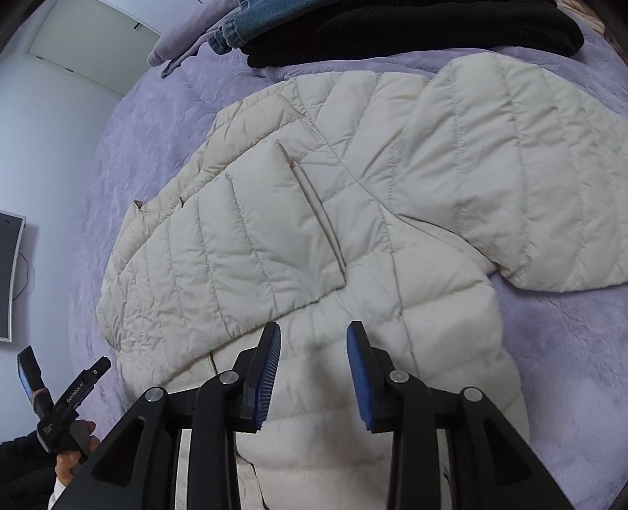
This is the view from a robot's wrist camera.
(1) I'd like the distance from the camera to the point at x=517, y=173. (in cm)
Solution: Depth: 9.7cm.
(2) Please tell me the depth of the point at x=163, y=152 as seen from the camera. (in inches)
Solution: Somewhere near 13.2in.
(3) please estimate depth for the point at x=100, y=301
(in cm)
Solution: It's roughly 28.6cm from the lens.
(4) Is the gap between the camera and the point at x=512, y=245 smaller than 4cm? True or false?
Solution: False.
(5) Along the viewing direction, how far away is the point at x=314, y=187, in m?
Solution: About 0.167m.
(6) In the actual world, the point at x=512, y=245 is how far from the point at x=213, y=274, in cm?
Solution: approx 20.4cm
